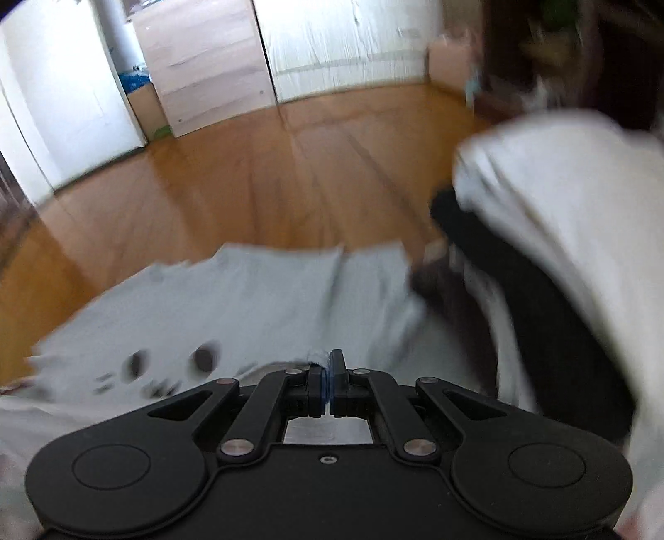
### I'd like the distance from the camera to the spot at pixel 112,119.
36.4 inches

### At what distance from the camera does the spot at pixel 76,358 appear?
16.2 inches

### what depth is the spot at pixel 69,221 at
32.2 inches

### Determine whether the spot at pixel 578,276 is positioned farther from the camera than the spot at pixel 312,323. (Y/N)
N

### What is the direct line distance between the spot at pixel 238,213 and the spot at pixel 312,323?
12.7 inches

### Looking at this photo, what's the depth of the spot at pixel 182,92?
35.9 inches

